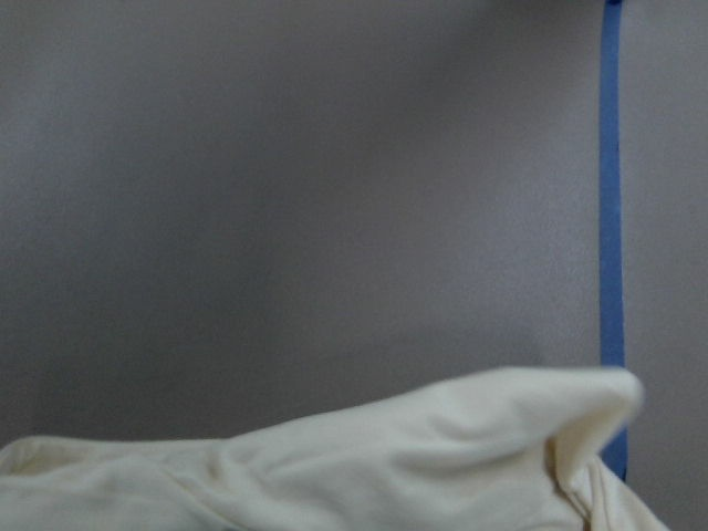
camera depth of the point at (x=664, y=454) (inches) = 7.8
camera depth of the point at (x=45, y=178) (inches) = 9.6
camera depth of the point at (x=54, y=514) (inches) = 6.8
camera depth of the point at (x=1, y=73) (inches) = 10.6
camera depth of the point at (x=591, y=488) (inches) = 7.3
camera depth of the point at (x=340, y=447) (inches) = 7.1
